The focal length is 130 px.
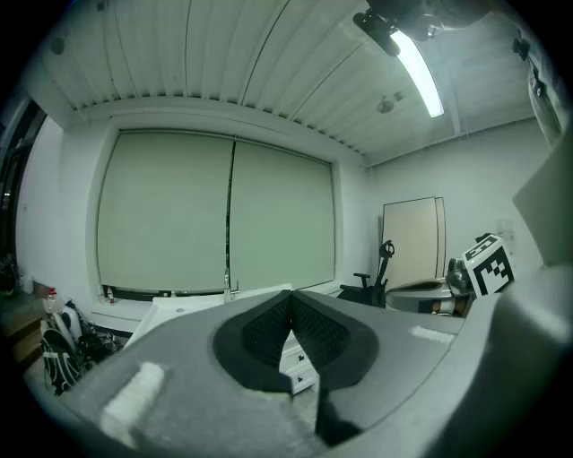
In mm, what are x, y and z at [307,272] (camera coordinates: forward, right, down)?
(1945, 305, 654)

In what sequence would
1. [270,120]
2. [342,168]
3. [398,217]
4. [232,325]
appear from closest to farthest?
[232,325], [270,120], [398,217], [342,168]

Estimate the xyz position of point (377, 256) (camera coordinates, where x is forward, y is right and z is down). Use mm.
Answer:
(2417, 1830, 573)

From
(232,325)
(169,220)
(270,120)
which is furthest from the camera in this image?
(270,120)

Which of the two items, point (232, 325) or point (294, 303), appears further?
point (294, 303)

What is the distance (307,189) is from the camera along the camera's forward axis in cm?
203.7

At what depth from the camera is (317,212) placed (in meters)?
2.106

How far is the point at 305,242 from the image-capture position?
195.6 cm

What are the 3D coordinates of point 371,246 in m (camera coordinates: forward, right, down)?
(2.504, 1.748, 0.377)

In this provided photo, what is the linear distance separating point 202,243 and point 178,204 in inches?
19.84

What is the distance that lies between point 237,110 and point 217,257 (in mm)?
1808

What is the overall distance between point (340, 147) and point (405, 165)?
4.310ft

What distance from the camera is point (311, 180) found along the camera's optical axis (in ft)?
6.862

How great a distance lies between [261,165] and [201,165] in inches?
30.16

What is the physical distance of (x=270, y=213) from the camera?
1.735m

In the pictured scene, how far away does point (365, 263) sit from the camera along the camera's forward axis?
2372mm

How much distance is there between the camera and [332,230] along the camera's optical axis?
223.0cm

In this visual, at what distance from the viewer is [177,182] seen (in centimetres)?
123.7

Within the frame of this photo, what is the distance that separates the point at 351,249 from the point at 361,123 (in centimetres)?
205.1

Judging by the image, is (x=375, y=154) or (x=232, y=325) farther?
(x=375, y=154)

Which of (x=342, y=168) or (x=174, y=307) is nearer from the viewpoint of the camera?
(x=174, y=307)

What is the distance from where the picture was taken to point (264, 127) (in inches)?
58.66

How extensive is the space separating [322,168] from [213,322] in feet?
8.310
